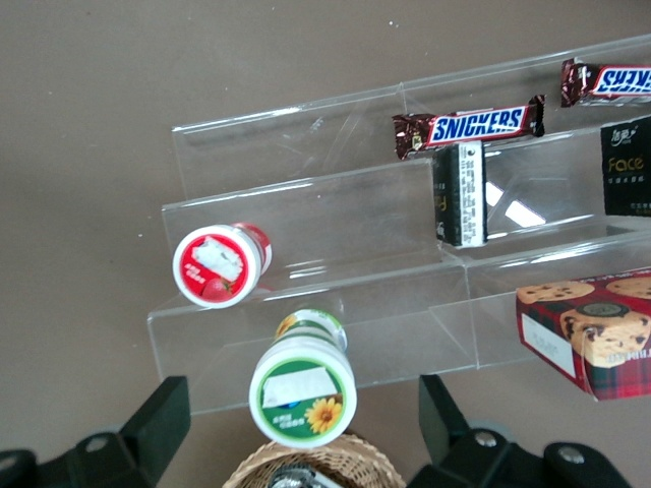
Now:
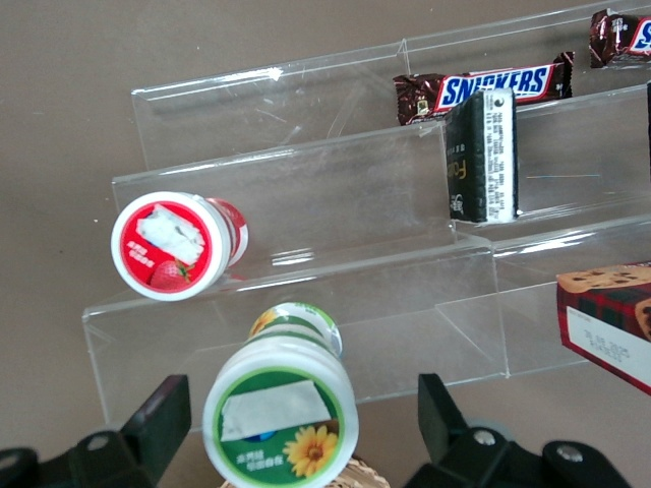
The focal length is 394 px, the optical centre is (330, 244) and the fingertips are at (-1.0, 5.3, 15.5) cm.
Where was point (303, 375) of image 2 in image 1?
[318, 363]
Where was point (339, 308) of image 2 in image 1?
[344, 313]
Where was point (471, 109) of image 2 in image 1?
[449, 157]
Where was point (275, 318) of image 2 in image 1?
[296, 322]
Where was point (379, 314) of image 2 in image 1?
[377, 317]
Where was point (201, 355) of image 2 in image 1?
[238, 348]
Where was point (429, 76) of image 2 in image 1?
[422, 116]
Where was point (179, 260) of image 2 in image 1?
[224, 278]
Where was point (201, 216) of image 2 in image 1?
[240, 244]
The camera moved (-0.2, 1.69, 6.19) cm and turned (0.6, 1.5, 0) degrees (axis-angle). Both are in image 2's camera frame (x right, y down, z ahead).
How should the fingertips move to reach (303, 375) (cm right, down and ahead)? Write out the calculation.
In image 1: (318, 363)
Lens distortion: small
Corrected for the turn = (318, 363) rotated by (-0.6, -1.5, 0) degrees = (308, 368)
Disparity in y = 368 - 375 = -7 px, too small to triangulate
Estimated depth ≈ 13.4 cm
Right of the camera = (x - centre x) · depth / focal length = (303 - 330) · 13.4 / 394 = -0.9 cm
Down from the camera = (y - centre y) · depth / focal length = (375 - 244) · 13.4 / 394 = 4.5 cm
Offset = (right, down, depth) - fingertips = (-0.9, 4.5, 13.4) - (-1.0, 5.3, 15.5) = (0.1, -0.8, -2.1) cm
Between the fingers? maybe
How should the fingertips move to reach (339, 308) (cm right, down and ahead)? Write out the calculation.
In image 1: (344, 313)
Lens distortion: small
Corrected for the turn = (344, 313) rotated by (-0.6, -1.5, 0) degrees = (334, 317)
Disparity in y = 317 - 308 = 9 px, too small to triangulate
Estimated depth ≈ 22.2 cm
Right of the camera = (x - centre x) · depth / focal length = (339 - 330) · 22.2 / 394 = 0.5 cm
Down from the camera = (y - centre y) · depth / focal length = (308 - 244) · 22.2 / 394 = 3.6 cm
Offset = (right, down, depth) - fingertips = (0.5, 3.6, 22.2) - (-1.0, 5.3, 15.5) = (1.5, -1.7, 6.7) cm
Between the fingers? no
